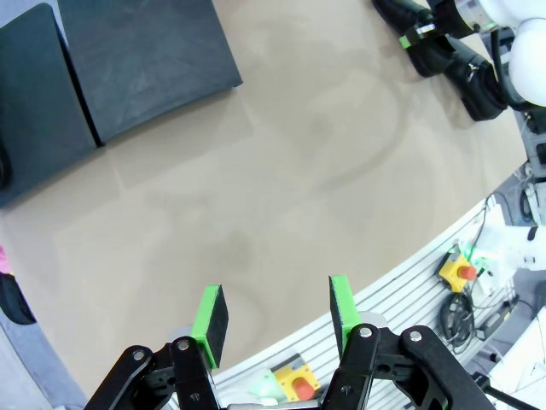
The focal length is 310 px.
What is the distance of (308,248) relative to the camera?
49.8 cm

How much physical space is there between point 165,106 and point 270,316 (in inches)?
13.91

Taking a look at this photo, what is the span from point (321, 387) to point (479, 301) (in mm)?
541

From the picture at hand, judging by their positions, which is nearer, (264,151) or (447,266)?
(264,151)

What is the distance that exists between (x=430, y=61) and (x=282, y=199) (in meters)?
0.41

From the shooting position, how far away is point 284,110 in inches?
19.33

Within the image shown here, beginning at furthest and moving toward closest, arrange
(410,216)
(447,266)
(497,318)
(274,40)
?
(497,318)
(447,266)
(410,216)
(274,40)

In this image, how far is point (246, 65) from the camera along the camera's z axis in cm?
47.6

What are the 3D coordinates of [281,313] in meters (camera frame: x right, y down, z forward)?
(0.011, 0.169, 0.484)

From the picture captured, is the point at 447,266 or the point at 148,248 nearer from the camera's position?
the point at 148,248

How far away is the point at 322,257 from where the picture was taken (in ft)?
1.65

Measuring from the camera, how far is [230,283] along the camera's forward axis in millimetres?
464

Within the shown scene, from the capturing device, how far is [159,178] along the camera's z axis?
1.442ft

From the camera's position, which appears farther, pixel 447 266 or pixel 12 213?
pixel 447 266

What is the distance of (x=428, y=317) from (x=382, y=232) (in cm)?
38.4

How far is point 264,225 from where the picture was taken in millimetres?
479

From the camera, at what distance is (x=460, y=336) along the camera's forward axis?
28.27 inches

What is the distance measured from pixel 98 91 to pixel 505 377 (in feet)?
4.14

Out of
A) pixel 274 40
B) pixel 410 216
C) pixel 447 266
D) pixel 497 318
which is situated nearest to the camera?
pixel 274 40

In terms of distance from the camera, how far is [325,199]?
1.662ft

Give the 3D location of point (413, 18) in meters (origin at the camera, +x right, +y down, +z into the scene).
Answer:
(0.275, -0.380, 0.488)

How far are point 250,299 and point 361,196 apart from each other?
0.840 feet

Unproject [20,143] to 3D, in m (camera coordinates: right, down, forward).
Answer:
(-0.351, -0.093, 0.318)
